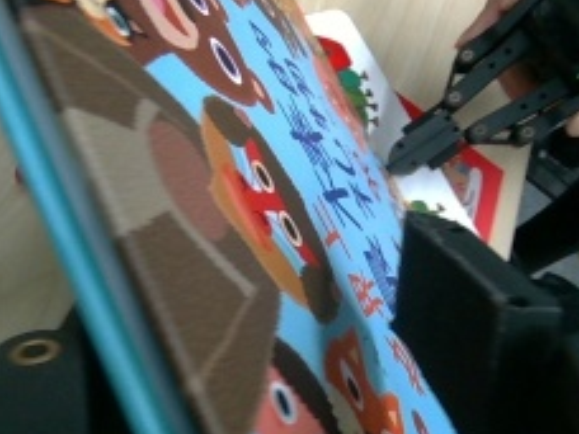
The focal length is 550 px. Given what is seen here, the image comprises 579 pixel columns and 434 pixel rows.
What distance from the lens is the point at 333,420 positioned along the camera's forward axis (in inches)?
3.70

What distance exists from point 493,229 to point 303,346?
0.31 metres

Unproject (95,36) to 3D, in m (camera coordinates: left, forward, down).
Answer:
(0.026, 0.070, -0.024)

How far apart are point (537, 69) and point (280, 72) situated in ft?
0.57

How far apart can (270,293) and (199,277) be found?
0.02m

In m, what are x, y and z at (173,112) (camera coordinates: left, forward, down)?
(0.017, 0.081, -0.016)

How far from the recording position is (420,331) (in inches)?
4.20

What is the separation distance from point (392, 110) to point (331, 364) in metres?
0.26

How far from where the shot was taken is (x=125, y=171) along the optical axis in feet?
0.20

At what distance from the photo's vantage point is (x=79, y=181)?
5.6cm

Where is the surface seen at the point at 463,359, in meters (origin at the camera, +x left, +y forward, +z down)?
(-0.027, 0.088, 0.022)

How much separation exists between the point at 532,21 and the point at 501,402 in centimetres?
25.0

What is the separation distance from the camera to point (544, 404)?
7.8 centimetres

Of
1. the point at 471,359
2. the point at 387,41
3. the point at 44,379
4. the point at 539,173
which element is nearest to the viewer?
the point at 44,379

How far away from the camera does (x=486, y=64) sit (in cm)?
29.1

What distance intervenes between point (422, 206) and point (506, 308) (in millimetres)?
239

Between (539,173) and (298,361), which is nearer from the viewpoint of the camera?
(298,361)

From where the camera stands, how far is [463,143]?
29.3cm

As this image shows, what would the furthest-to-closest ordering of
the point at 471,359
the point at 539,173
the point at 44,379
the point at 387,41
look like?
the point at 539,173
the point at 387,41
the point at 471,359
the point at 44,379

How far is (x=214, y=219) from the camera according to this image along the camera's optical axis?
0.08m

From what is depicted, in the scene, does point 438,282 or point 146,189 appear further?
point 438,282

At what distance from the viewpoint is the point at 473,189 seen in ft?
1.18

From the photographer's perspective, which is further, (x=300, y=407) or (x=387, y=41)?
(x=387, y=41)
